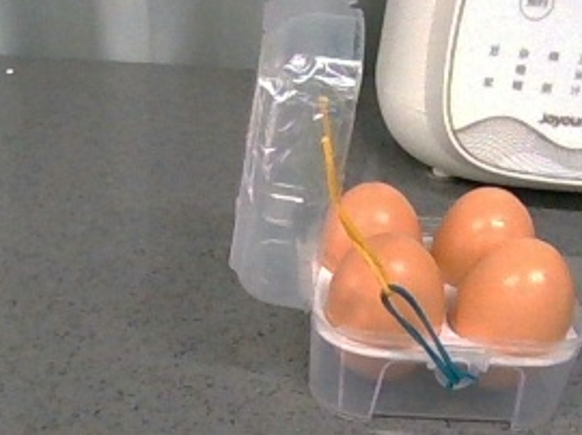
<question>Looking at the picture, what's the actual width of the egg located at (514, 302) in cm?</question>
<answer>3.9 cm</answer>
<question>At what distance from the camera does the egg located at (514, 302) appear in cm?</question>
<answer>29.6 cm</answer>
